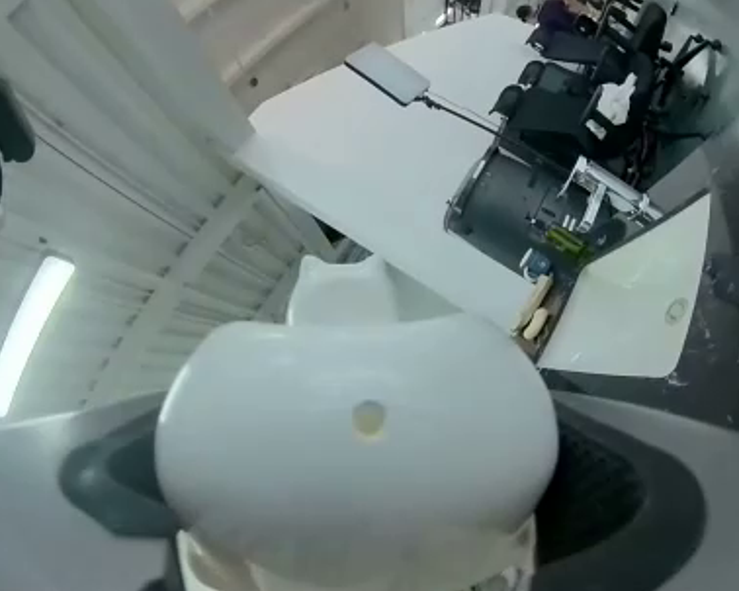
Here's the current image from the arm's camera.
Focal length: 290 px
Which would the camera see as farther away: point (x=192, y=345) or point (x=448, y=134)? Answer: point (x=192, y=345)
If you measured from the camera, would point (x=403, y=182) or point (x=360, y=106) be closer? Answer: point (x=403, y=182)
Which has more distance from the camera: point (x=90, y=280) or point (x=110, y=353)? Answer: point (x=110, y=353)
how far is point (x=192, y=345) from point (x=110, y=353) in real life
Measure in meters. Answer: 1.10
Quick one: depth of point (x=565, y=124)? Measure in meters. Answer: 1.43
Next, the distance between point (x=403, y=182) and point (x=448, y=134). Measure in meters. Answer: 0.65
